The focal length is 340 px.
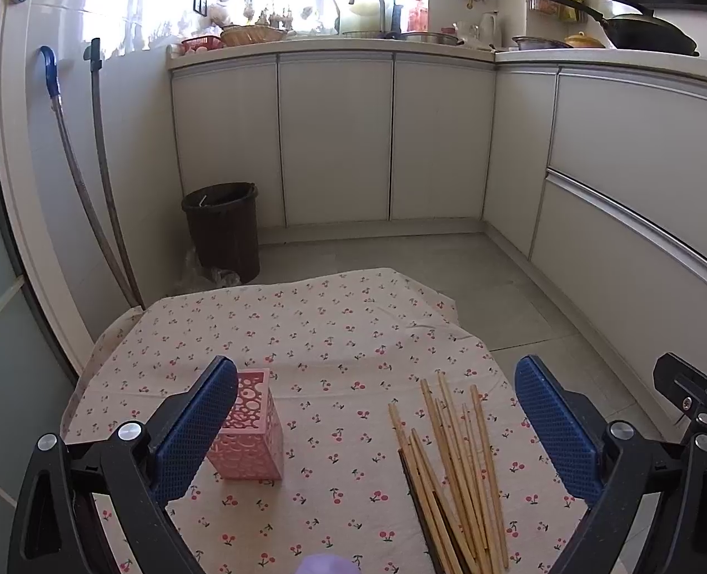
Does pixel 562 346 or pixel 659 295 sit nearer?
pixel 659 295

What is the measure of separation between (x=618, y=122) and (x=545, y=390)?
81.3cm

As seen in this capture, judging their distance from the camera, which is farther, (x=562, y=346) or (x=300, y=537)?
(x=562, y=346)

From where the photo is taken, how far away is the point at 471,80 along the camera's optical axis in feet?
3.41

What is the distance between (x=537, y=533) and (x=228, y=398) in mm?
325

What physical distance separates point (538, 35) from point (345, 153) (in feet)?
3.66

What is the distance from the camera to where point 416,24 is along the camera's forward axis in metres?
1.34

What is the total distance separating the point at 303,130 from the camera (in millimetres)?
1099

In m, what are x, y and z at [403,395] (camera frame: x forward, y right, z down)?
(0.409, 0.060, 0.136)

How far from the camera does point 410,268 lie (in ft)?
3.91

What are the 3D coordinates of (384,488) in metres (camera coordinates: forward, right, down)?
(0.304, 0.028, 0.205)

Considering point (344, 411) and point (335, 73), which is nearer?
point (344, 411)

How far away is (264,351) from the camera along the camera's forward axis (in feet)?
1.54

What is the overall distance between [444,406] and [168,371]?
382mm

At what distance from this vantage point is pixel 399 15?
124.9 centimetres

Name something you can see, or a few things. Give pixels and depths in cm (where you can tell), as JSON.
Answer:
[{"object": "dark waste bin", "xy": [223, 230], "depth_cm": 98.0}, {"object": "pink perforated square holder", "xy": [251, 427]}, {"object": "cherry-print cloth", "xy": [323, 347], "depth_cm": 47.8}]

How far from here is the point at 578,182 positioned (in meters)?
0.74

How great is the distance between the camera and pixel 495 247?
131.3 centimetres
